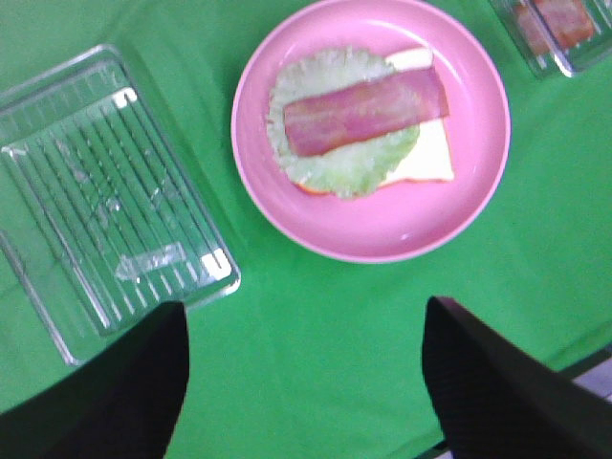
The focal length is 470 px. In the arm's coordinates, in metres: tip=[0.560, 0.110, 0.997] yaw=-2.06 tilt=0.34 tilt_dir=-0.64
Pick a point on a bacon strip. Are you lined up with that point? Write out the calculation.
Bacon strip: at (366, 110)
Spot straight below the gripper: (280, 240)
Offset right in the picture ≈ 0.063 m
Offset up in the picture ≈ 0.100 m
Picture right, in the arm's axes = (cos(yaw), sin(yaw)) = (cos(-2.06), sin(-2.06)) = (-0.470, -0.883)
Picture up, in the arm's axes = (-sin(yaw), cos(yaw)) = (0.883, -0.470)
Move = offset right × picture right + offset up × picture up = 0.063 × (-0.470, -0.883) + 0.100 × (0.883, -0.470) = (0.059, -0.103) m
New position = tip + move = (0.560, 0.110) + (0.059, -0.103) = (0.619, 0.007) m
Distance to move = √(0.059² + (-0.103)²) = 0.119 m
Lined up (within 0.02 m)? 0.119 ≥ 0.02, so no
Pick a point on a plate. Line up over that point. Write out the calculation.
Plate: at (404, 220)
Spot straight below the gripper: (280, 240)
Offset right in the picture ≈ 0.101 m
Offset up in the picture ≈ 0.017 m
Picture right, in the arm's axes = (cos(yaw), sin(yaw)) = (cos(-2.06), sin(-2.06)) = (-0.470, -0.883)
Picture up, in the arm's axes = (-sin(yaw), cos(yaw)) = (0.883, -0.470)
Move = offset right × picture right + offset up × picture up = 0.101 × (-0.470, -0.883) + 0.017 × (0.883, -0.470) = (-0.032, -0.097) m
New position = tip + move = (0.560, 0.110) + (-0.032, -0.097) = (0.528, 0.013) m
Distance to move = √((-0.032)² + (-0.097)²) = 0.102 m
Lined up already (within 0.02 m)? 0.102 ≥ 0.02, so no
